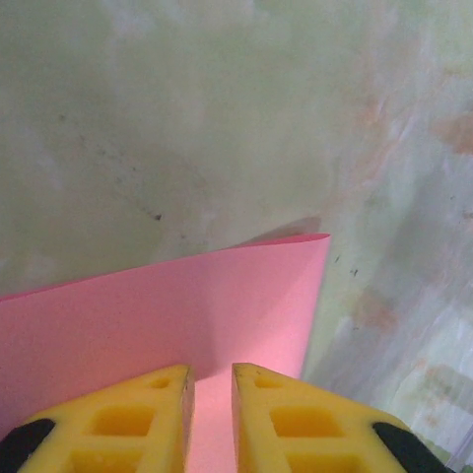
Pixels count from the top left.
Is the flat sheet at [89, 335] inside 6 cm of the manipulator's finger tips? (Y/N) Y
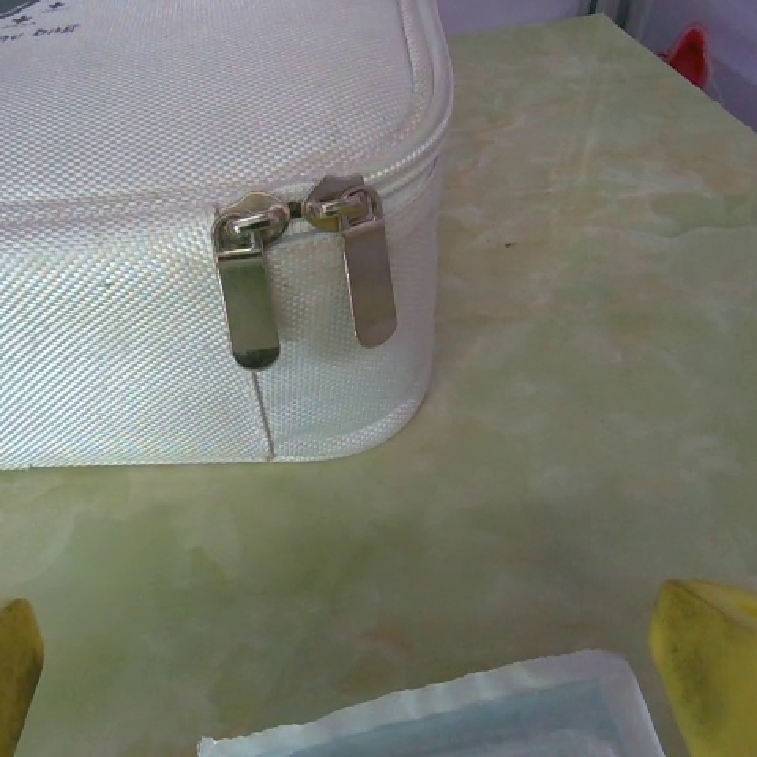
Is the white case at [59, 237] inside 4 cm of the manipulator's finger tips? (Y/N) N
